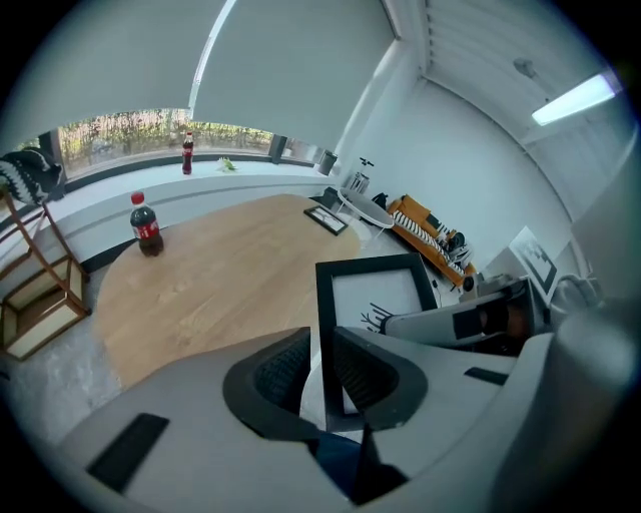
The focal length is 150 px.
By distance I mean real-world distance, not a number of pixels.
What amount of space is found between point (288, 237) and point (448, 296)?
2.950 m

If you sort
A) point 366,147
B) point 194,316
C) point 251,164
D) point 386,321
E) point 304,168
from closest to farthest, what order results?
point 386,321 → point 194,316 → point 251,164 → point 304,168 → point 366,147

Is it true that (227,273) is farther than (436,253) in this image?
No

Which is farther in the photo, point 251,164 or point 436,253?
point 436,253

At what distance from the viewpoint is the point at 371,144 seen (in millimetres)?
2186

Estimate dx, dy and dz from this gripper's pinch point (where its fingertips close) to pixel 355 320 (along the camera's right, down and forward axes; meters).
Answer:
(0.025, 0.010, 0.024)

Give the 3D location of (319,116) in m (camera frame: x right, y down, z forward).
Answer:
(-0.001, -1.476, 1.304)

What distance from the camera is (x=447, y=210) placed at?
7.754ft

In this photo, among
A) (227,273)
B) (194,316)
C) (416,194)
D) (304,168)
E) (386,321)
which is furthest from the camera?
(416,194)

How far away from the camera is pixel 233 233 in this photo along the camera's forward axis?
500mm

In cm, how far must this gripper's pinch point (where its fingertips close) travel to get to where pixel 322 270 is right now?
5.9

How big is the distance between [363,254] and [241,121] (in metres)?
1.836

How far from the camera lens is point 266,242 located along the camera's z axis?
1.776 ft

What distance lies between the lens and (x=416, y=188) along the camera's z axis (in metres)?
2.497

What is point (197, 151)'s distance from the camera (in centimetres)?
84.2

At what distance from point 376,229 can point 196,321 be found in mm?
2686

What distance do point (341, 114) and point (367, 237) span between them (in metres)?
1.585

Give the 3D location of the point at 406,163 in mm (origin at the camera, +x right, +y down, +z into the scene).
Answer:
(1625, -1689, 2387)

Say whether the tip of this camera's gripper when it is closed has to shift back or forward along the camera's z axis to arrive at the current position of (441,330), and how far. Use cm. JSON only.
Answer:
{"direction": "back", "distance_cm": 2.1}

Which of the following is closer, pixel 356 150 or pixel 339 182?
pixel 356 150

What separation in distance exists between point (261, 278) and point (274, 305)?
0.094m

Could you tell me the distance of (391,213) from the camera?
8.009 ft

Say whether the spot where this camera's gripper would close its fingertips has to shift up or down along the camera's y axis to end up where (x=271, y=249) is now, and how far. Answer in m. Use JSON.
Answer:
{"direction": "up", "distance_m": 0.064}

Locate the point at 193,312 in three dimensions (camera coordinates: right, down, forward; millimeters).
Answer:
(-297, 139, 281)

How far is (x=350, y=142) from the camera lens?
1866mm

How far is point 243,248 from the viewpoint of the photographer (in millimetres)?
475

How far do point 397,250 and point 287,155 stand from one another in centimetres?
220.6
